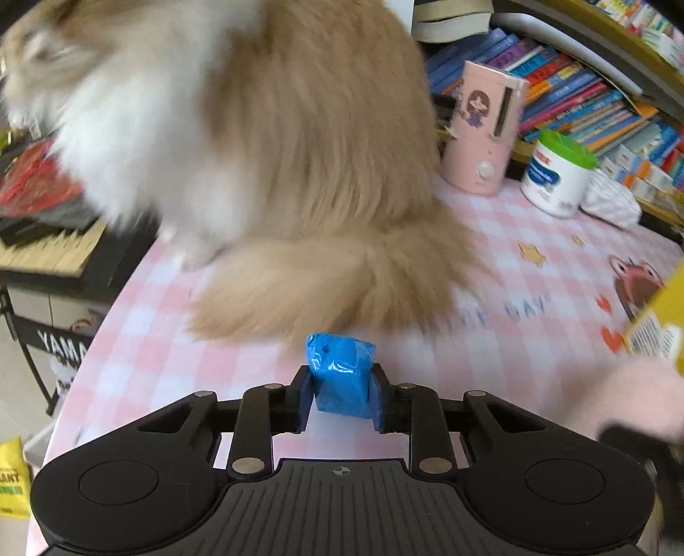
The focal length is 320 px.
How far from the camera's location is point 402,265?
0.745 ft

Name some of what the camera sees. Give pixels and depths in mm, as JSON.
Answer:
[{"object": "fluffy ginger-and-white cat", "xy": [256, 149], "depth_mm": 164}, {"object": "green lid", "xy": [568, 149], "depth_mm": 299}, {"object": "small blue packet", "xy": [340, 371], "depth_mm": 130}, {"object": "pink checked tablecloth", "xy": [534, 299], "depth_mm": 255}, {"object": "pink humidifier", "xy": [485, 137], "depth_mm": 311}]

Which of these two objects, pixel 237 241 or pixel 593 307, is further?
pixel 593 307

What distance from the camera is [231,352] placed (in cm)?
20.4

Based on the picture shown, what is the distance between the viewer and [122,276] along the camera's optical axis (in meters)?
0.242

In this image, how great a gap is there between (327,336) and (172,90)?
14.8 centimetres

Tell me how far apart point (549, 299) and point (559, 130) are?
0.390 metres

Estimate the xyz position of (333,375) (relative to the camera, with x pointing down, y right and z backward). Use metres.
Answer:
(0.033, -0.005, -0.131)

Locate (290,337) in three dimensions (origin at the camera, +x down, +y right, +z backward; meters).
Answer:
(0.029, -0.036, -0.214)

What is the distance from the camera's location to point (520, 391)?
195mm

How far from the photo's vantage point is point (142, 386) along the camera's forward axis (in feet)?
0.590

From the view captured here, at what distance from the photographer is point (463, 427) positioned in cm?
8.9

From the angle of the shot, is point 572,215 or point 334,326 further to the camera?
point 572,215

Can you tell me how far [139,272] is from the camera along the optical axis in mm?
247

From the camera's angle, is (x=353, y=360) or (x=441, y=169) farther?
(x=441, y=169)

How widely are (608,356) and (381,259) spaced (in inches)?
9.11

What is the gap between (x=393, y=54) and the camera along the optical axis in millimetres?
174

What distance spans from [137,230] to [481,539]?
0.335m
